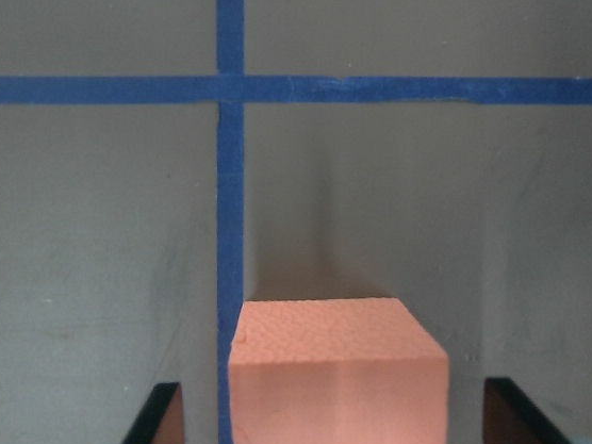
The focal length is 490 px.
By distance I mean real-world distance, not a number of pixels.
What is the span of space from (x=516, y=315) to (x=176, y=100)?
0.507ft

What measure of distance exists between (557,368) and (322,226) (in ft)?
0.36

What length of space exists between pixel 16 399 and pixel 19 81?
0.12 metres

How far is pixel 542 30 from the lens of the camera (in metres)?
0.18

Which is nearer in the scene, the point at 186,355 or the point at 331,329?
the point at 331,329

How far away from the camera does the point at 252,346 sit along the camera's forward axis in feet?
0.48

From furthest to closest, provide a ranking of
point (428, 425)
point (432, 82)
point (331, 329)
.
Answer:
point (432, 82) → point (331, 329) → point (428, 425)

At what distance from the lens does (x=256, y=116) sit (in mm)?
183

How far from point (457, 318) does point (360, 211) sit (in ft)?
0.19

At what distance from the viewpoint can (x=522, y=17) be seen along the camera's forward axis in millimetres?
182

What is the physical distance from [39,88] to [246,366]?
0.417ft

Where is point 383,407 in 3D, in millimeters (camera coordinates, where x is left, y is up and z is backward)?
(-24, -51, -137)

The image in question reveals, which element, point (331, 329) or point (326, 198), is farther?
point (326, 198)

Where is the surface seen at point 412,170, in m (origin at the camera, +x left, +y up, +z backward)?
(-0.044, 0.019, -0.187)

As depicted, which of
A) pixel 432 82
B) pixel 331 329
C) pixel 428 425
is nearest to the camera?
pixel 428 425

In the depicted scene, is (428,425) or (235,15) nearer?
(428,425)

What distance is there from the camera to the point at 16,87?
7.04 inches

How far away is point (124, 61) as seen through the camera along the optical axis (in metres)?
0.18

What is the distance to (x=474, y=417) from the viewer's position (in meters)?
0.14

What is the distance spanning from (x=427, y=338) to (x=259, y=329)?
54mm

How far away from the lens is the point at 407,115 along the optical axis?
18.5 centimetres

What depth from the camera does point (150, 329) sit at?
191mm

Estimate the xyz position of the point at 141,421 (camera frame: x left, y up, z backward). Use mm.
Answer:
(38, -49, -123)
